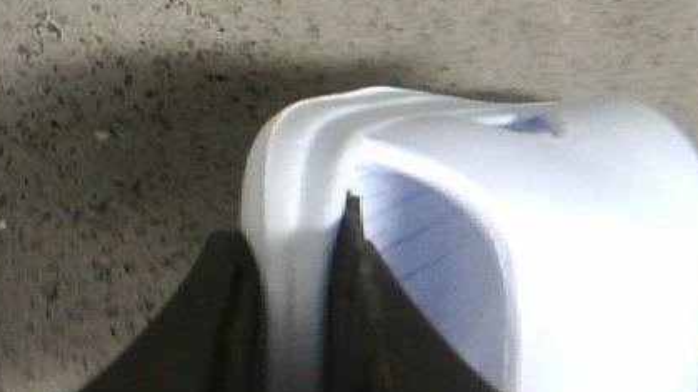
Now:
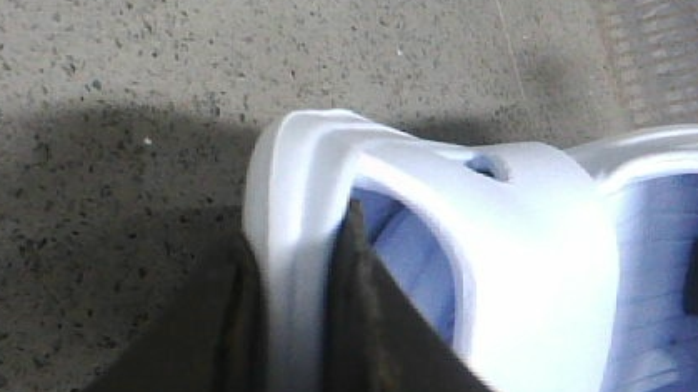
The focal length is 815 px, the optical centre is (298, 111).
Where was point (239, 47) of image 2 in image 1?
out of view
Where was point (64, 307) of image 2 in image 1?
hidden
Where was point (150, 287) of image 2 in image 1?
hidden
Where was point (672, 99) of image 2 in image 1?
out of view
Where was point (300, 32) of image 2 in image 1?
out of view
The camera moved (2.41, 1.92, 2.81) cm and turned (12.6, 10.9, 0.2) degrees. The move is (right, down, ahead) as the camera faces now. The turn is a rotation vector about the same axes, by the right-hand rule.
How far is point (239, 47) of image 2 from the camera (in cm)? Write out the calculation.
Match in image 1: out of view, so can't triangulate
Depth: about 26.9 cm
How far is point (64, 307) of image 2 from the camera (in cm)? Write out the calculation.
Match in image 1: hidden, so can't triangulate
Depth: about 20.0 cm
